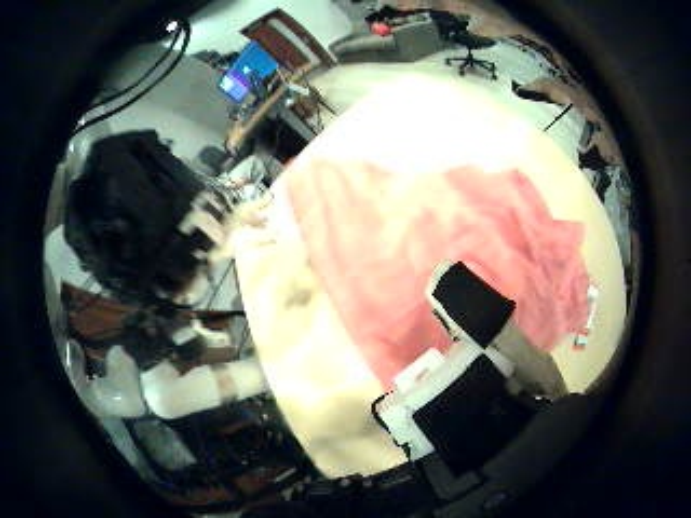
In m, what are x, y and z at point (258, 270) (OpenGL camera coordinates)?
(-0.198, -0.039, -0.368)

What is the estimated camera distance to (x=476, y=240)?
13.8 cm

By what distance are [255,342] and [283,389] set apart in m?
0.127

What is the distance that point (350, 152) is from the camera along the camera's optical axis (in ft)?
0.950

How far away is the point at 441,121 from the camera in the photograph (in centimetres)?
19.9

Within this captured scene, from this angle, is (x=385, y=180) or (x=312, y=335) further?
(x=312, y=335)

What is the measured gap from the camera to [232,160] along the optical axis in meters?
1.555

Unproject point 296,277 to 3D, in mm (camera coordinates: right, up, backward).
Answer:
(-79, -42, -293)

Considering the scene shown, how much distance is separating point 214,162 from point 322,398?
7.374 ft

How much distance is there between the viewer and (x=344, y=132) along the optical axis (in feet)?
1.036

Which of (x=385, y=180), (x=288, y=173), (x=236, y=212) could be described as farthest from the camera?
(x=288, y=173)

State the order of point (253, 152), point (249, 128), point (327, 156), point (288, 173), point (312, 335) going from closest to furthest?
1. point (312, 335)
2. point (327, 156)
3. point (288, 173)
4. point (249, 128)
5. point (253, 152)

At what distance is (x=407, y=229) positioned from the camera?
16.3 centimetres

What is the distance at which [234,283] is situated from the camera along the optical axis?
165.2 centimetres

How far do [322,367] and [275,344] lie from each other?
0.122 m

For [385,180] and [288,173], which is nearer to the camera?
[385,180]

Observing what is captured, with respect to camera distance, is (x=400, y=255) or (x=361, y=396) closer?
(x=400, y=255)

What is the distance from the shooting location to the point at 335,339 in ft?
0.742

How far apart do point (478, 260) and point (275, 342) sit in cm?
35.7

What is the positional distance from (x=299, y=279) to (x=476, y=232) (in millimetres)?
273

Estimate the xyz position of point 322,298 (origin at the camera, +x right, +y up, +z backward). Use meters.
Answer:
(-0.027, -0.070, -0.253)

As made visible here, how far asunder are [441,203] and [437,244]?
0.057 metres

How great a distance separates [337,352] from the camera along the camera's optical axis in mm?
220
